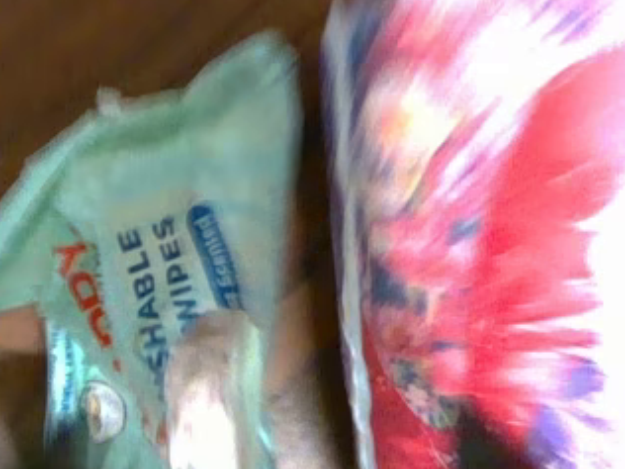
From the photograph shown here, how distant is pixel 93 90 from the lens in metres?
0.134

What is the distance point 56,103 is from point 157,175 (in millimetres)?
27

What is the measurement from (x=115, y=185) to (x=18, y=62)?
0.108 ft

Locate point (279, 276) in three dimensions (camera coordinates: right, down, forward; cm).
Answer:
(-0.8, 0.9, 14.6)

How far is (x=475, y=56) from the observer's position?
95mm

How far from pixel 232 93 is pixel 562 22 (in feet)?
0.220

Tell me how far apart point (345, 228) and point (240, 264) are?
3.4 cm

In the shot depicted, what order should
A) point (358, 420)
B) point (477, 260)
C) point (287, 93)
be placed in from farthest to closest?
point (287, 93) → point (358, 420) → point (477, 260)

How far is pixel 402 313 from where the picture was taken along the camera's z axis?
0.103 m

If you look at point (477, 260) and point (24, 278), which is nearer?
point (477, 260)

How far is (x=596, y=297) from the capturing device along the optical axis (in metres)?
0.100

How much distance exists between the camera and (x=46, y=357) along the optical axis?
0.435 feet

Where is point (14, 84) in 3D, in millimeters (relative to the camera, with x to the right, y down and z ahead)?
(-63, -32, 129)

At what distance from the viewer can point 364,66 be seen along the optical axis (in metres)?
0.099

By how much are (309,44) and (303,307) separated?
0.198 ft

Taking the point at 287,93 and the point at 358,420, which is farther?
the point at 287,93

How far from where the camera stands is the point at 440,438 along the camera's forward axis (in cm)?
8.7

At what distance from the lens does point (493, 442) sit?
80 mm

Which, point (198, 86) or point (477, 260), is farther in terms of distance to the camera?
point (198, 86)

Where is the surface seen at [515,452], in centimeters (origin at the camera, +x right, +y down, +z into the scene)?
(2.3, 2.5, 7.7)

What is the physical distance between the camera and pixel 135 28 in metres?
0.135

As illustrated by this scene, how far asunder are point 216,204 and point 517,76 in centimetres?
6.6

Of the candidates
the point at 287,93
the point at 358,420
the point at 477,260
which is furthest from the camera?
the point at 287,93
